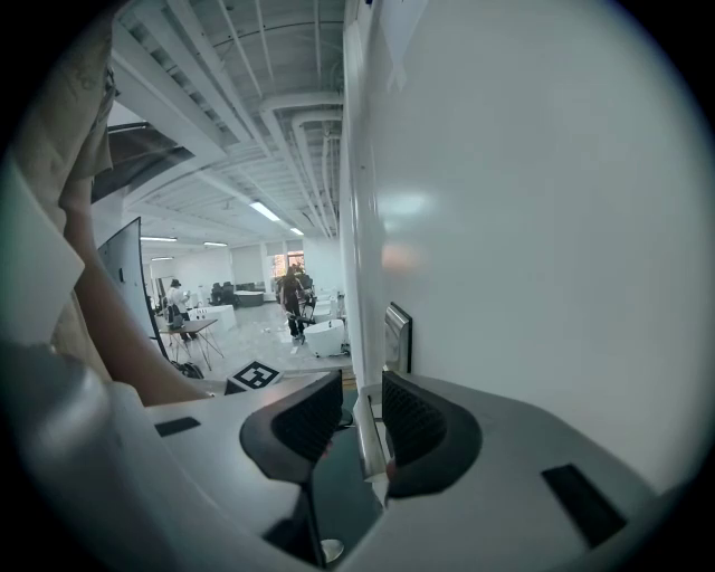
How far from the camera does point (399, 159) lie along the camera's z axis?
0.16 m

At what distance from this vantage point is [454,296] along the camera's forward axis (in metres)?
0.10

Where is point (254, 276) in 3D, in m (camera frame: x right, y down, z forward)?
(-2.824, -0.364, 4.052)

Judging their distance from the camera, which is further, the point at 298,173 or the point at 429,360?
the point at 298,173

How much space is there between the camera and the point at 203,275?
140.09 inches

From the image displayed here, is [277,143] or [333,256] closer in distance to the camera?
[277,143]

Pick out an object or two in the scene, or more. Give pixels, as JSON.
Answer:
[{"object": "person", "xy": [293, 294]}, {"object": "silver bar", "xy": [369, 441]}]

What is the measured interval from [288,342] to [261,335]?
2.612ft

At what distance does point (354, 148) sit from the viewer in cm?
30.1

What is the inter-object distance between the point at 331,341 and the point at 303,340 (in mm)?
907

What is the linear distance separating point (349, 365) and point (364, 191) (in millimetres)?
2366

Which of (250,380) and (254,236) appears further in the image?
(254,236)

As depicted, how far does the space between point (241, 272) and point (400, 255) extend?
493.1 cm

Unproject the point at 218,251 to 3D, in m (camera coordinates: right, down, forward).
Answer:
(-3.705, -1.000, 3.590)

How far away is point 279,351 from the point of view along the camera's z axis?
2.77 meters

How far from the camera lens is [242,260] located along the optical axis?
3.88 meters

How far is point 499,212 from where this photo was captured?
61 millimetres

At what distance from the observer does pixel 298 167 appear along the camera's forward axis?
1497 millimetres
